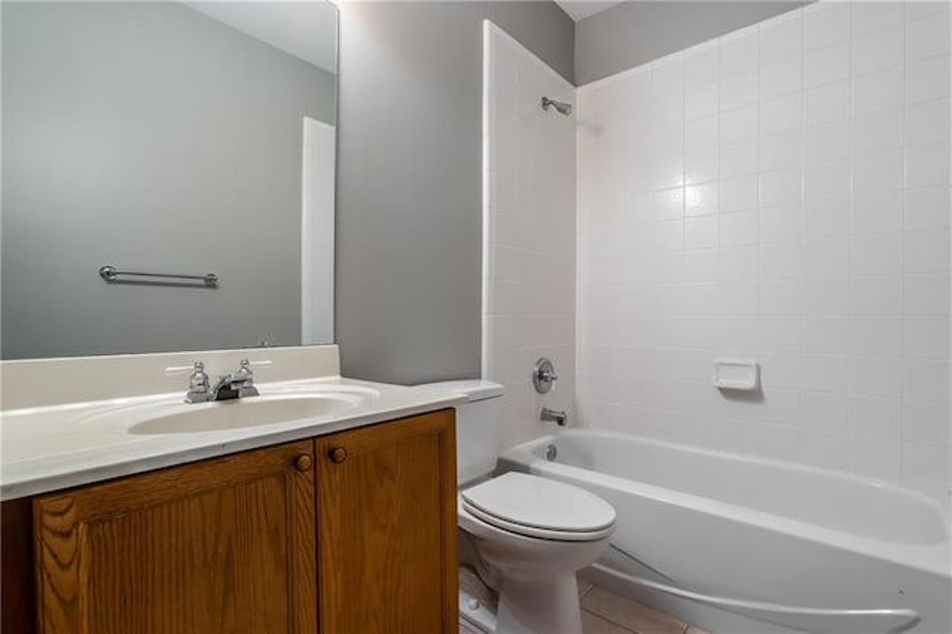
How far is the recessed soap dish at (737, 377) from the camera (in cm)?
192.8
